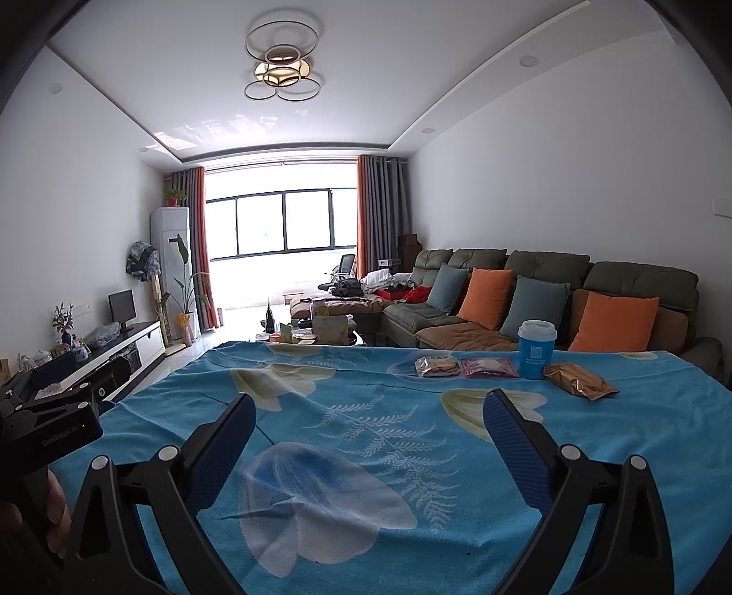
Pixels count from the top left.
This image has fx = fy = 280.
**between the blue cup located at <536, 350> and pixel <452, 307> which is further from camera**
pixel <452, 307>

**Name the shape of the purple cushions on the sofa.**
The cushions on the sofa are orange and grey-blue rather than purple, and they are roughly square.

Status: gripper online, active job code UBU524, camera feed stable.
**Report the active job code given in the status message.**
UBU524

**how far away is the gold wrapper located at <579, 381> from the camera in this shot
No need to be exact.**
around 288 mm

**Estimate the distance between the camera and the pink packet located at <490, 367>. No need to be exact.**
around 389 mm

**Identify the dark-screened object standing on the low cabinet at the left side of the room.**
It is a small black monitor or television.

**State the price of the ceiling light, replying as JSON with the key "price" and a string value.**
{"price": "can't tell from the photo"}

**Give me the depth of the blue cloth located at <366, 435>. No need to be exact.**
around 265 mm

